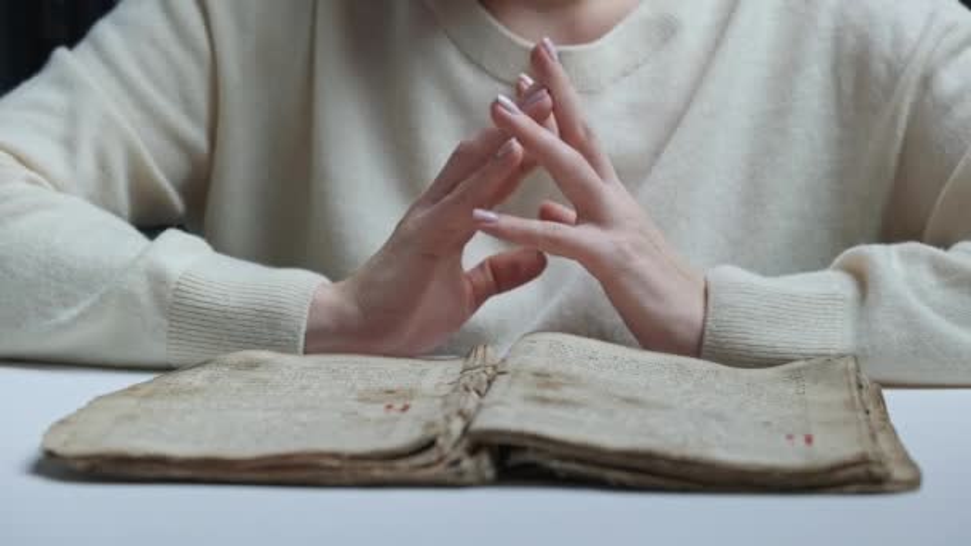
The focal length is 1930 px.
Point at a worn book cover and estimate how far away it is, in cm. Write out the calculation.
Location: (497, 423)
Edges: (56, 423), (893, 430)
Apparent size = sqrt((893 - 56)**2 + (430 - 423)**2) = 837 px
Actual size ~ 39.0 cm
Distance = focal length * actual size / apparent size = 1930 * 39.0 / 837 = 89.9 cm
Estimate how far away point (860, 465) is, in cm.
86.3
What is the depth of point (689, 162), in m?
1.29
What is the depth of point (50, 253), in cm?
114.2
